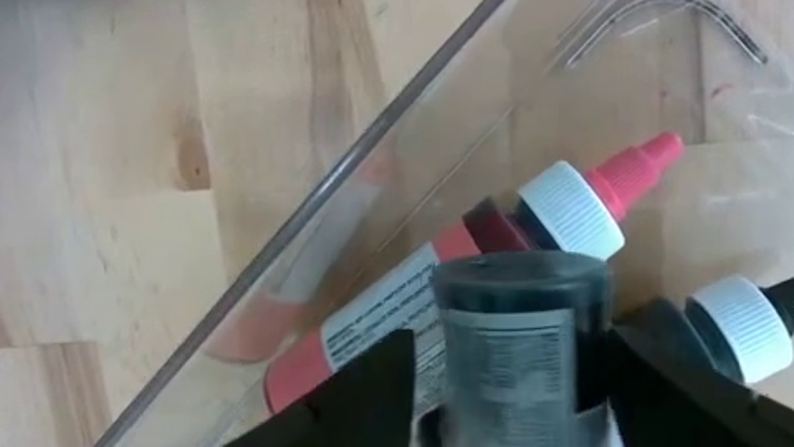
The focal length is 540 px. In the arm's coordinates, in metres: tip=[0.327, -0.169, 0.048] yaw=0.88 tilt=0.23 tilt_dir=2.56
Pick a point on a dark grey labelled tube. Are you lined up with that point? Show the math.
Dark grey labelled tube: at (523, 384)
Where the gripper would land: (525, 357)
Offset right in the picture ≈ -0.002 m
Offset up in the picture ≈ 0.002 m
Picture right, in the arm's axes = (cos(yaw), sin(yaw)) = (cos(0.88), sin(0.88)) = (0.637, 0.771)
Picture up, in the arm's axes = (-sin(yaw), cos(yaw)) = (-0.771, 0.637)
Move = offset right * picture right + offset up * picture up = -0.002 * (0.637, 0.771) + 0.002 * (-0.771, 0.637) = (-0.003, 0.000) m
Goal = tip + move = (0.327, -0.169) + (-0.003, 0.000) = (0.324, -0.169) m
Length of the move = sqrt((-0.003)^2 + 0.000^2) = 0.003 m
Lined up (within 0.02 m)? 0.003 < 0.02, so yes
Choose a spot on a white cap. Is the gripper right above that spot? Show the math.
White cap: at (571, 209)
Where the gripper would land: (525, 357)
Offset right in the picture ≈ 0.012 m
Offset up in the picture ≈ 0.029 m
Picture right, in the arm's axes = (cos(yaw), sin(yaw)) = (cos(0.88), sin(0.88)) = (0.637, 0.771)
Picture up, in the arm's axes = (-sin(yaw), cos(yaw)) = (-0.771, 0.637)
Move = offset right * picture right + offset up * picture up = 0.012 * (0.637, 0.771) + 0.029 * (-0.771, 0.637) = (-0.015, 0.028) m
Goal = tip + move = (0.327, -0.169) + (-0.015, 0.028) = (0.312, -0.141) m
Length of the move = sqrt((-0.015)^2 + 0.028^2) = 0.032 m
Lined up (within 0.02 m)? 0.032 >= 0.02, so no
